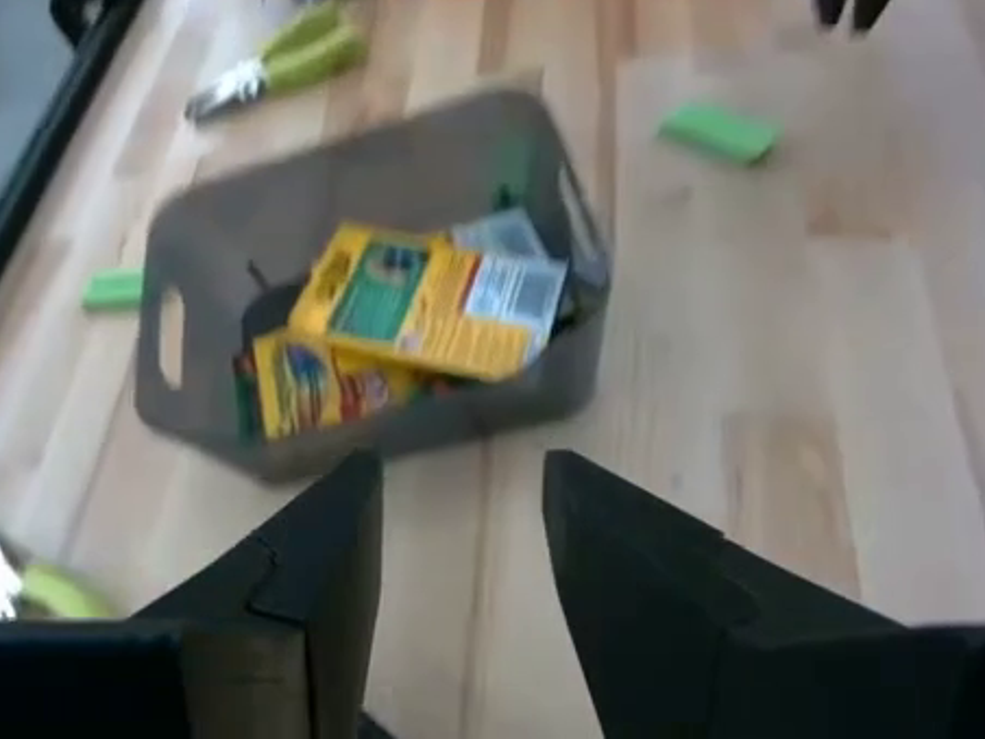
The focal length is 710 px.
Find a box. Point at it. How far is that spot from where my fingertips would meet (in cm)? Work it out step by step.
Where the fingertips would meet: pixel (464, 476), depth ≈ 11.0 cm
Box: pixel (404, 179), depth ≈ 35.7 cm
Ahead = object depth - fingertip depth = 35.7 - 11.0 = 24.7 cm
Right of the fingertips ≈ -0.7 cm
Down from the fingertips ≈ -10.6 cm
Straight-line distance = √(ahead² + right² + down²) = √(24.7² + (-0.7)² + (-10.6)²) = 26.9 cm
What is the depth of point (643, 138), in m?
0.389
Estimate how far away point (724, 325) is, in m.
0.322
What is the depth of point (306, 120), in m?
0.477
